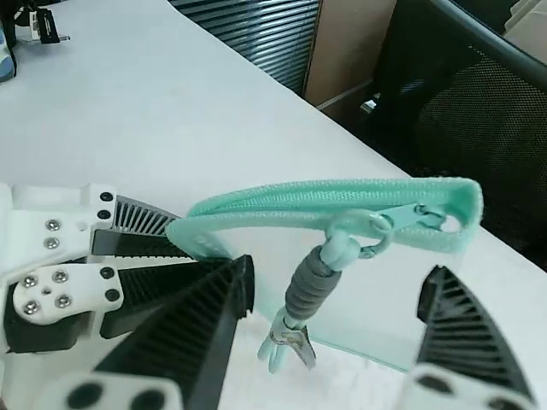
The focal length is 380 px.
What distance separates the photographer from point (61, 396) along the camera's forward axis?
6.8 centimetres

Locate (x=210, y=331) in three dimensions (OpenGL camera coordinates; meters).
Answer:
(-0.018, -0.031, -0.095)

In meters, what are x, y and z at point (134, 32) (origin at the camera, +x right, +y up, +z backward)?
(-0.220, 0.257, -0.576)

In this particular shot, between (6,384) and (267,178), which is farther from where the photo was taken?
(267,178)

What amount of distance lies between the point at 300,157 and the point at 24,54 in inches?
15.08

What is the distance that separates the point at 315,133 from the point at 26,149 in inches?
13.55

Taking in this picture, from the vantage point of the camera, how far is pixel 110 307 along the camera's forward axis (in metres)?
0.159

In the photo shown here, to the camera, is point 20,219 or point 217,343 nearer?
point 217,343

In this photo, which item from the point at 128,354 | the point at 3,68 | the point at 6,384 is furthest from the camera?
the point at 3,68

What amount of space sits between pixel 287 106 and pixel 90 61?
0.272 m

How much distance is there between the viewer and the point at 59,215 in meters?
0.159

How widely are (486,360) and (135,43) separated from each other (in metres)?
0.606

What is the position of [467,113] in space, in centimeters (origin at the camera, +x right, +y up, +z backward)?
(32.4, 16.1, -67.7)

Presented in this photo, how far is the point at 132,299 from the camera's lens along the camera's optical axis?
16.8cm

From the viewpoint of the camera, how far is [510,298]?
0.439 meters

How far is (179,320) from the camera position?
0.315 feet

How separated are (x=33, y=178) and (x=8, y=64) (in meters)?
0.168

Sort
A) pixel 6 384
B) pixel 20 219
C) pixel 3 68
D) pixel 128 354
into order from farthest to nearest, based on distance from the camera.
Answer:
1. pixel 3 68
2. pixel 6 384
3. pixel 20 219
4. pixel 128 354

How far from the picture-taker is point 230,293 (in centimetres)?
11.2

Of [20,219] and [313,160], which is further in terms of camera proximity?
[313,160]

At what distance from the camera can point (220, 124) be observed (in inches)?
19.70

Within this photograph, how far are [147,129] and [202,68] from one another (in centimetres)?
15.0

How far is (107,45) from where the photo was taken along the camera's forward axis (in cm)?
54.6
